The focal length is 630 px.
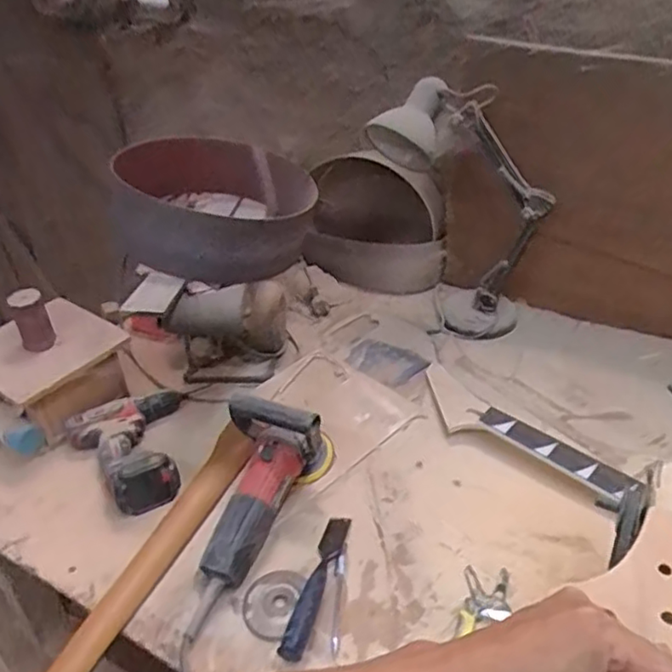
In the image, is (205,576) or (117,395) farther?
(117,395)

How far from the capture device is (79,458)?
96.5 cm

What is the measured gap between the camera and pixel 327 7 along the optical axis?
1.14m

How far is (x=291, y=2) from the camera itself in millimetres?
1125

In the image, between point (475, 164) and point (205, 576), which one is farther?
point (475, 164)

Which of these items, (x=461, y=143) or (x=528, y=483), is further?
(x=461, y=143)

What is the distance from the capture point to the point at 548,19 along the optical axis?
1065mm

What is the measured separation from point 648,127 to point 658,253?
8.50 inches

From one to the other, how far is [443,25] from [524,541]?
0.85 m

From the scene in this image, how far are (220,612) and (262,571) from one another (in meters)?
0.07

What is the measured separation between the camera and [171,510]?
0.85 meters

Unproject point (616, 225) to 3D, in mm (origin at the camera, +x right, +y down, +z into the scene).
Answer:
(441, -173, 988)

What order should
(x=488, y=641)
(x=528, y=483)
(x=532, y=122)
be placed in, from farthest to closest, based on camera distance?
(x=532, y=122) > (x=528, y=483) > (x=488, y=641)

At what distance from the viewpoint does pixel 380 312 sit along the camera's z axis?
124.6 centimetres

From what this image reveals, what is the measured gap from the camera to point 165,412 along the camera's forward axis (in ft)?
3.44

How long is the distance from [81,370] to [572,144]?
31.97 inches

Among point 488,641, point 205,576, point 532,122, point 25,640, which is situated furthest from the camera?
point 25,640

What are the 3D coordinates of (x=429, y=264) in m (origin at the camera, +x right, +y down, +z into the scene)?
(0.191, -0.146, 1.273)

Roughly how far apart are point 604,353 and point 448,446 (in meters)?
0.36

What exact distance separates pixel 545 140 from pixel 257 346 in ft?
1.89

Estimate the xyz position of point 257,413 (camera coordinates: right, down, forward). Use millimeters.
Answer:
(-104, 103, 830)

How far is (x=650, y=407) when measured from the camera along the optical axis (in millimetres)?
986

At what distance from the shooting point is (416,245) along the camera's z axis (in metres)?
1.27
